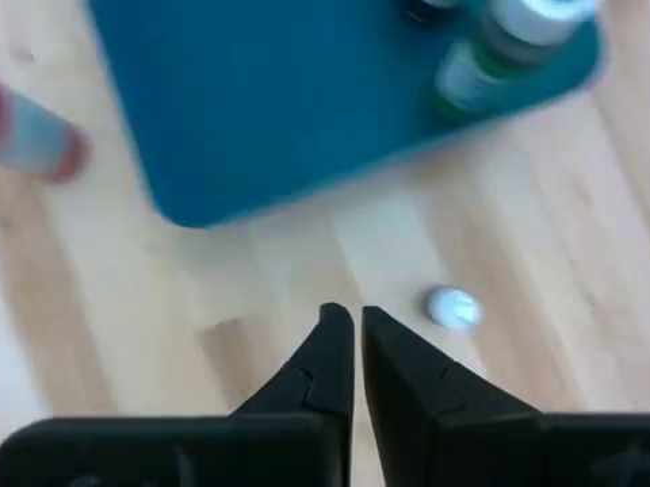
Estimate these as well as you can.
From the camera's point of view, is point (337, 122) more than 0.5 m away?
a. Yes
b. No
b
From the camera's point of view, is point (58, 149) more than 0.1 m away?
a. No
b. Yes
b
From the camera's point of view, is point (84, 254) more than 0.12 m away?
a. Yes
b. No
a
